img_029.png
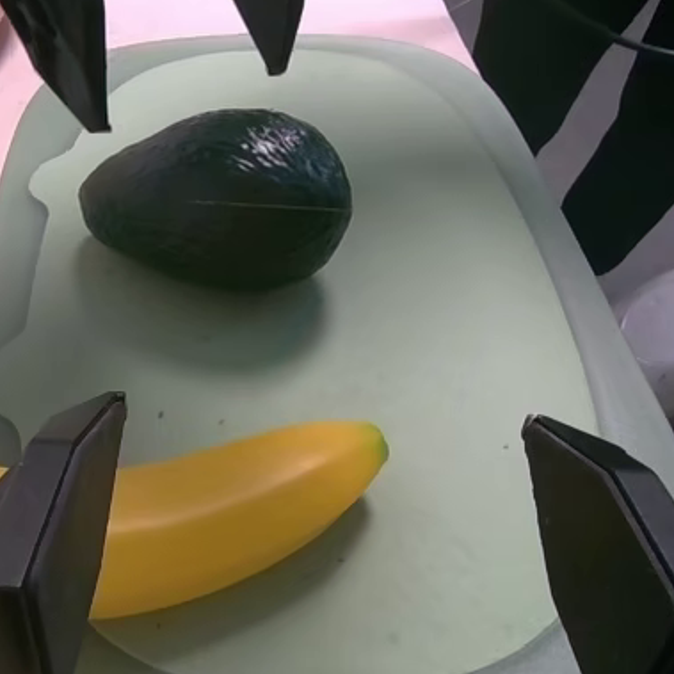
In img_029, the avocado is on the left.
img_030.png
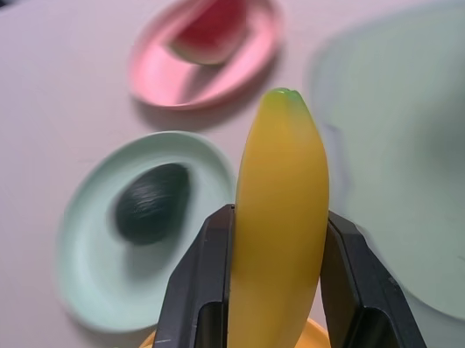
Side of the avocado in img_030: left.
